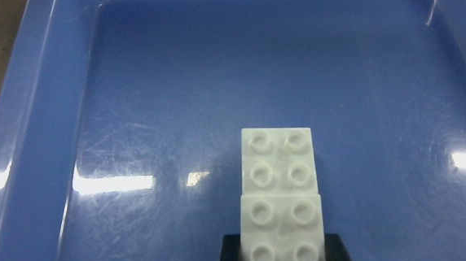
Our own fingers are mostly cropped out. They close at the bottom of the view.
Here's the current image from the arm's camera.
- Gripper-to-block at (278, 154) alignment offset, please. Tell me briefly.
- It needs 0.001 meters left and 0.042 meters up.
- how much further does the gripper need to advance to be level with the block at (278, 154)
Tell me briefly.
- Around 0.010 meters forward.
